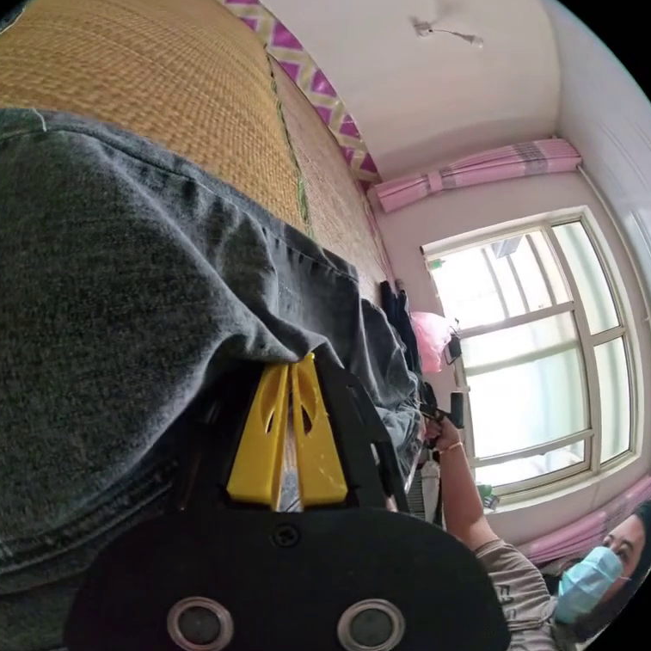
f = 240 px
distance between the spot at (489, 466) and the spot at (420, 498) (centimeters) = 54.3
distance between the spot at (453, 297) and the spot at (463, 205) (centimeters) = 72.2
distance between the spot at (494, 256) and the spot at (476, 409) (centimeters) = 111.8
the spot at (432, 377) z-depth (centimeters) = 153.0
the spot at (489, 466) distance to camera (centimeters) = 131.9
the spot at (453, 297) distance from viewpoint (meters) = 1.666
